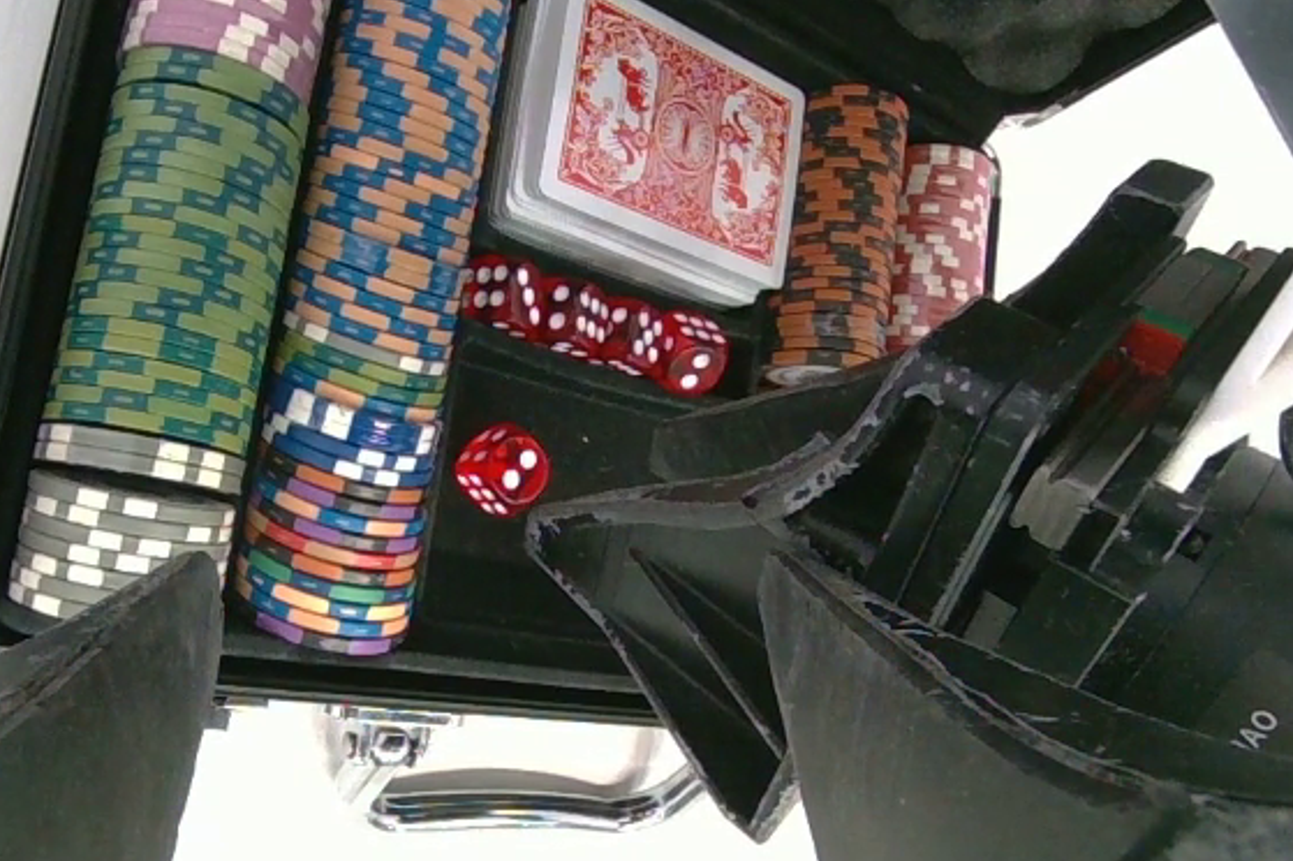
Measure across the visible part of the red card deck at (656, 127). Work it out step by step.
Physical span ≈ 7.3 cm
Opposite edges: (609, 272), (689, 31)
Span in pixels = √((689 - 609)² + (272 - 31)²) = 254 px
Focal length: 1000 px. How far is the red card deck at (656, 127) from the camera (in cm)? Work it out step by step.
Depth = focal length × physical span / span in pixels = 1000 × 7.3 / 254 = 28.7 cm
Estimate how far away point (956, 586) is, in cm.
12.6
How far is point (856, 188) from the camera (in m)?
0.292
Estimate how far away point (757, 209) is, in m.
0.289
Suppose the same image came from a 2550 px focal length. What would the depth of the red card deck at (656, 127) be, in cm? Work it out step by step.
Depth = focal length × physical span / span in pixels = 2550 × 7.3 / 254 = 73.3 cm
